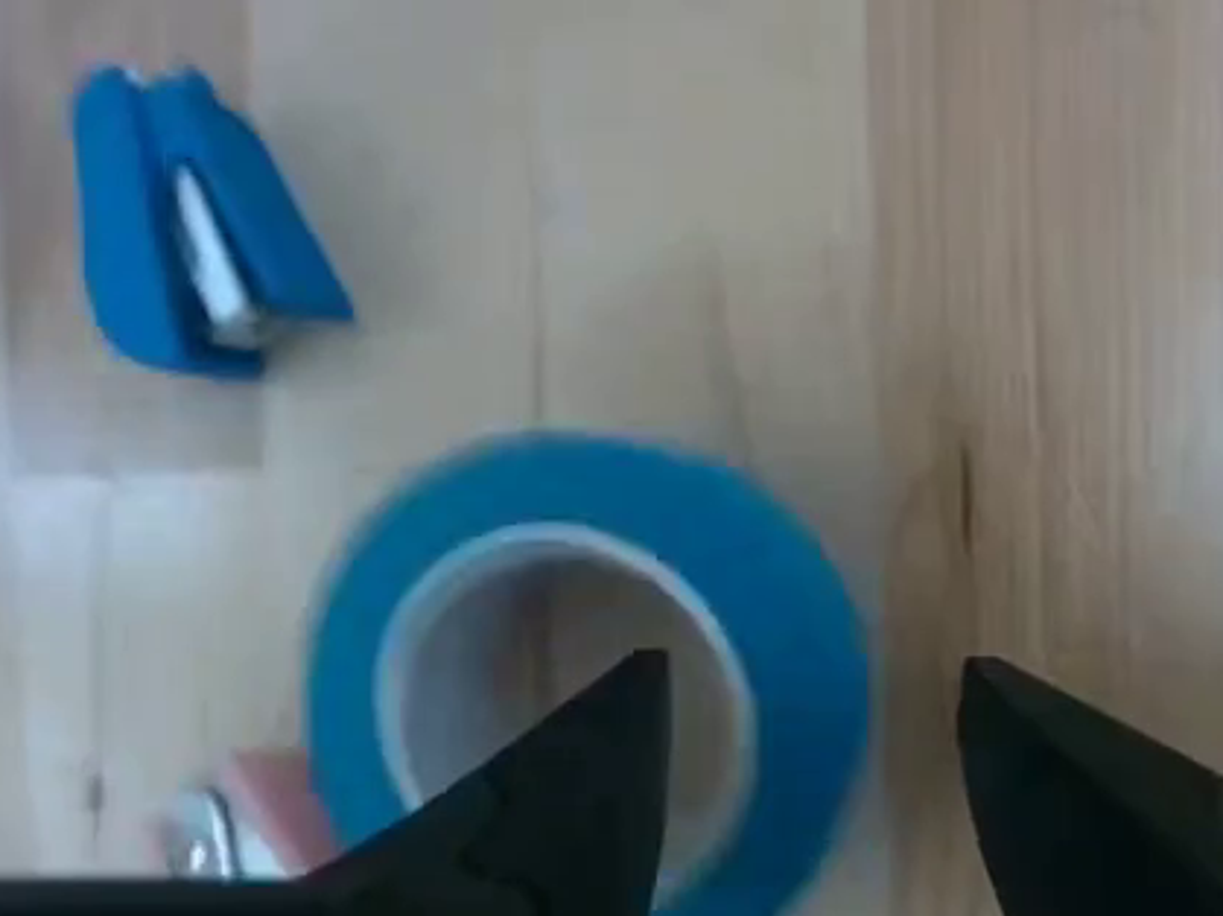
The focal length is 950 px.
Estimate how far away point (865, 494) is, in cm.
11.5
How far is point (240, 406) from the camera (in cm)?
13.7
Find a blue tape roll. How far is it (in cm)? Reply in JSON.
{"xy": [626, 491], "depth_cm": 10.6}
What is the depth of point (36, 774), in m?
0.149
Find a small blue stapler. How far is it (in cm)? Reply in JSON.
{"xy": [211, 272], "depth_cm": 12.1}
